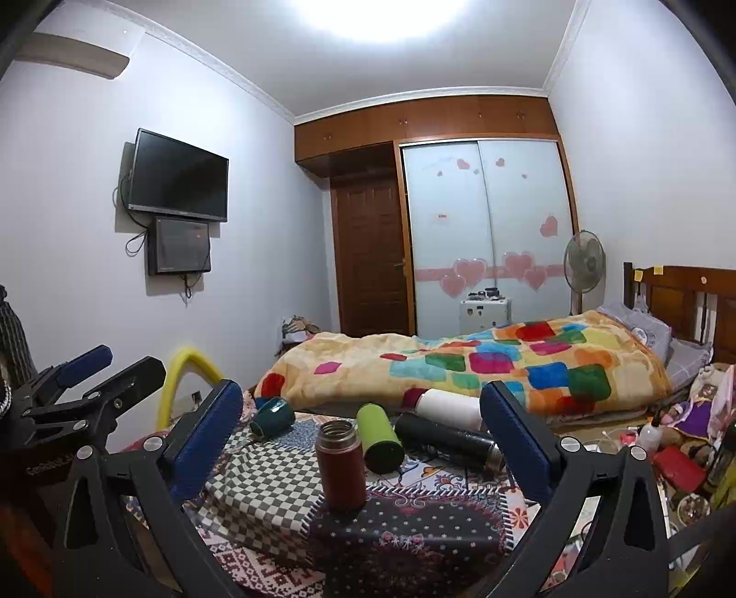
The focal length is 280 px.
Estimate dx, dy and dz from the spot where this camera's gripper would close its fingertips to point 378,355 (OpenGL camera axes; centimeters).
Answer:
(6.2, -14.1, -85.6)

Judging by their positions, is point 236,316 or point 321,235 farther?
point 321,235

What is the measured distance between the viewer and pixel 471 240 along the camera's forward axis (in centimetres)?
217.5

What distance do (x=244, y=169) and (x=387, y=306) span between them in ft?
6.49

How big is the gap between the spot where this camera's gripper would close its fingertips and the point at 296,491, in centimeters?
35.0

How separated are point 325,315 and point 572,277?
242.8cm

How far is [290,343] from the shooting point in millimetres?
2206

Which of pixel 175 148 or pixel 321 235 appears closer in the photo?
pixel 175 148

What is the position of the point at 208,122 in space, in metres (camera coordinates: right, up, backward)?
(-1.004, 1.209, -1.400)

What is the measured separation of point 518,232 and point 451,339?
4.454 ft

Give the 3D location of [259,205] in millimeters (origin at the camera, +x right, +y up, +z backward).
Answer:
(-783, 773, -2030)

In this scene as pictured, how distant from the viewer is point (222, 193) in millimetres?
1523

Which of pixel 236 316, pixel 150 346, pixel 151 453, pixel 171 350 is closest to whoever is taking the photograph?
pixel 151 453

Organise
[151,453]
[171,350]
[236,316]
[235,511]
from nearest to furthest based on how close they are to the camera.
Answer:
[151,453], [235,511], [171,350], [236,316]

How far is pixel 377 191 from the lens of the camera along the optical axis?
2.96 m

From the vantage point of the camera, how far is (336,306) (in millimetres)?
3271

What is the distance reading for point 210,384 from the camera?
1498 mm

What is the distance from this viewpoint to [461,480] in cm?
35.2

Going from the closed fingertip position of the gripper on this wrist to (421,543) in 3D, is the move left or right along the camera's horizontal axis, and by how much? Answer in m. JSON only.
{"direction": "right", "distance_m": 0.070}

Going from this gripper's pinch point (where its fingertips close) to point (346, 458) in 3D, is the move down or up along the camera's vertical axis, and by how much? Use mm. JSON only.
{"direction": "down", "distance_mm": 147}

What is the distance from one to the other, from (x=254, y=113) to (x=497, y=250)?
7.575 ft

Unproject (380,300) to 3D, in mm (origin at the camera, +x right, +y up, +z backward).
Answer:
(222, 54, -3096)

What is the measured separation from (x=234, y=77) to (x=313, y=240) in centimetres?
183.3

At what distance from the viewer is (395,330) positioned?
3.07 metres

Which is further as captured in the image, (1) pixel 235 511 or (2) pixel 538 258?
(2) pixel 538 258

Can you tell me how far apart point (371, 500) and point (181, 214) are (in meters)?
1.52

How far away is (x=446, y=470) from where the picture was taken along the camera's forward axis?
385 millimetres
